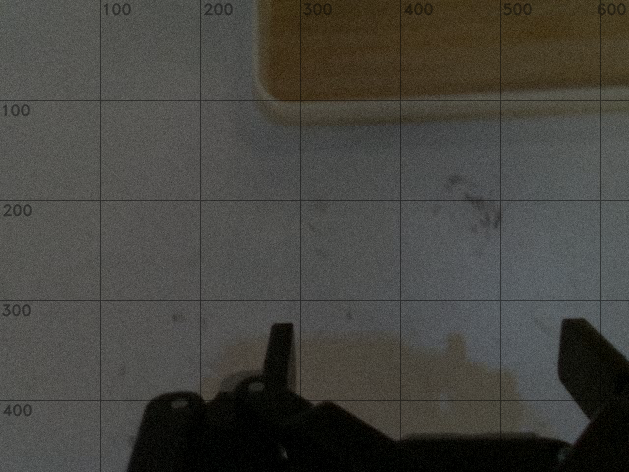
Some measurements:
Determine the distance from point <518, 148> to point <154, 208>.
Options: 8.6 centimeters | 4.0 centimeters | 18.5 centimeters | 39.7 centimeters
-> 18.5 centimeters
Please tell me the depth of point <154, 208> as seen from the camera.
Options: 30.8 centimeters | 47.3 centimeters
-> 30.8 centimeters
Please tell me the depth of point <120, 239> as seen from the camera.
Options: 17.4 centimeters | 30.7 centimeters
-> 30.7 centimeters
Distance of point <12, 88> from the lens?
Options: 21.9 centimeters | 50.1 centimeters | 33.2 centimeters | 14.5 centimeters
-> 33.2 centimeters
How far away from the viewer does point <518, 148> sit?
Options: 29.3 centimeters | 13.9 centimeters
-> 29.3 centimeters
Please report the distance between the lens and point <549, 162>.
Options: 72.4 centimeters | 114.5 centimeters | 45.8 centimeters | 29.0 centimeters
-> 29.0 centimeters
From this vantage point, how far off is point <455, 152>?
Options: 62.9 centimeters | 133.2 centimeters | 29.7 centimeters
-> 29.7 centimeters
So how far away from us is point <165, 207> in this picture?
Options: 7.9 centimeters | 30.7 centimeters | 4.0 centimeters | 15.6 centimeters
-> 30.7 centimeters
